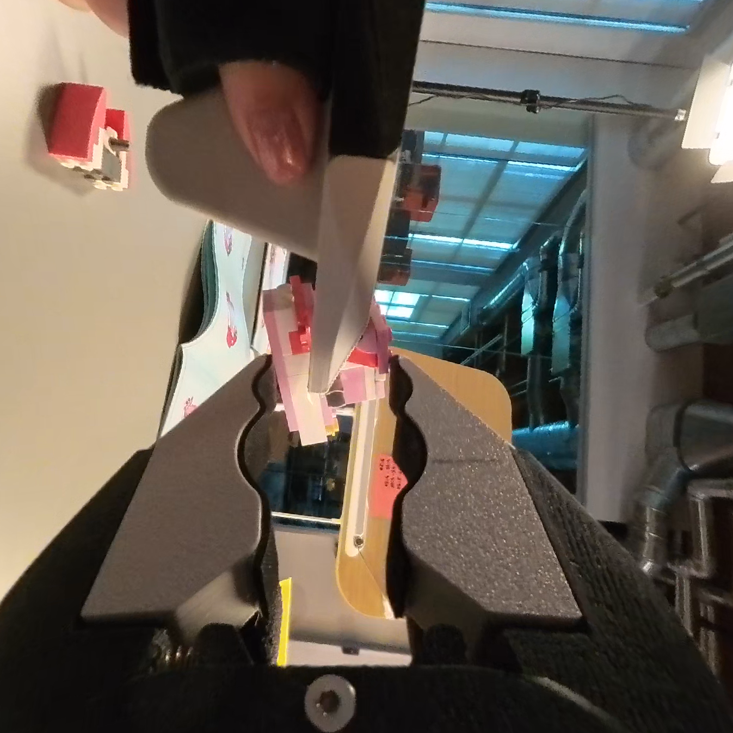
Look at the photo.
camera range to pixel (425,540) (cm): 7.3
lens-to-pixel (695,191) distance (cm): 344.1
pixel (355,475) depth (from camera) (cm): 51.8
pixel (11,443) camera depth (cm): 16.5
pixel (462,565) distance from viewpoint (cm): 6.9
